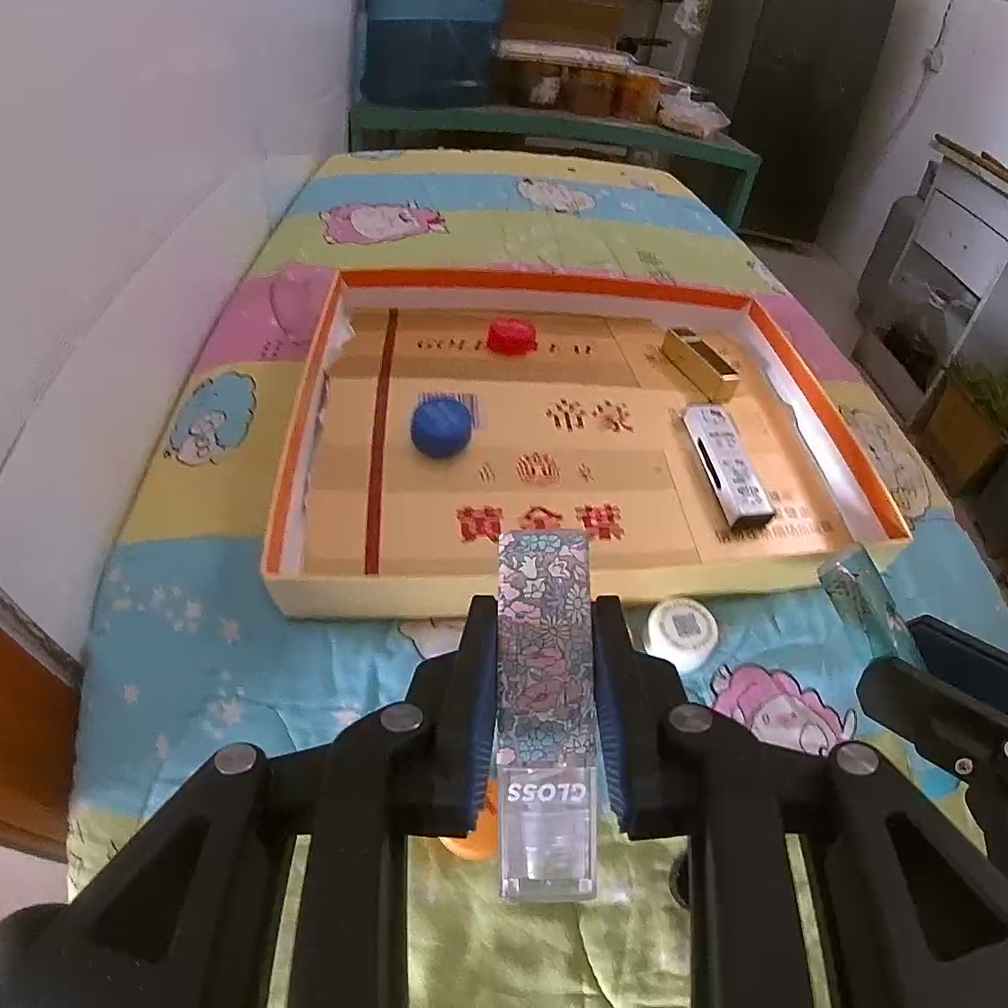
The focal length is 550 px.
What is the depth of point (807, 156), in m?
1.773
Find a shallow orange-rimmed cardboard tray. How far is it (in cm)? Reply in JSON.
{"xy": [806, 385], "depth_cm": 33.0}
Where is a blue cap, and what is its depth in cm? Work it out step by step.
Position in the image: (440, 426)
Edges: (410, 427), (471, 427)
Span in pixels = 471 - 410 = 61 px
Physical span: about 3.0 cm
Depth = focal length * physical span / span in pixels = 550 * 3.0 / 61 = 27.0 cm
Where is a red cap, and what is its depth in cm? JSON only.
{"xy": [512, 336], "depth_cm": 32.9}
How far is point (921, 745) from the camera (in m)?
0.101
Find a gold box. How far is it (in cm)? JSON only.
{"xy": [702, 364], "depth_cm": 33.3}
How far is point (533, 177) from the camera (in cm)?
60.3
